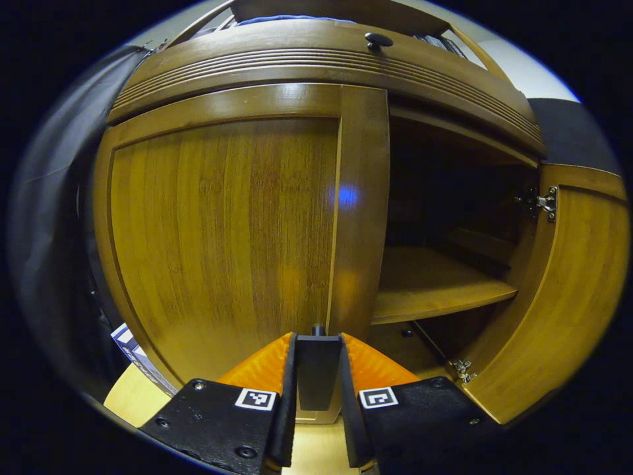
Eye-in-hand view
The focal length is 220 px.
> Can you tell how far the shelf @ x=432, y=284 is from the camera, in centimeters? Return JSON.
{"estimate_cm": 23.6}
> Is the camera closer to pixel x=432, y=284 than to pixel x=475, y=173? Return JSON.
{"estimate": true}
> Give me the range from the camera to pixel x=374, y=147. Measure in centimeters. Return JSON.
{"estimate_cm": 11.5}
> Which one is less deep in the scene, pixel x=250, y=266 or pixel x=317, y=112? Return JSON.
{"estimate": "pixel x=317, y=112"}
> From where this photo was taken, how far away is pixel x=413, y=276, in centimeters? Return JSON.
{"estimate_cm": 26.3}
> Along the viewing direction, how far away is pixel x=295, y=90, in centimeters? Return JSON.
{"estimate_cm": 10.4}
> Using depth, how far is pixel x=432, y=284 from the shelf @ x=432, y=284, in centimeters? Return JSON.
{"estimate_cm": 0.3}
